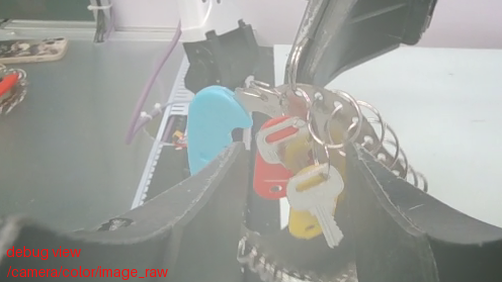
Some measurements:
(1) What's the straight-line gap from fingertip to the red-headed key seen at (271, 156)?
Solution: 1.2 cm
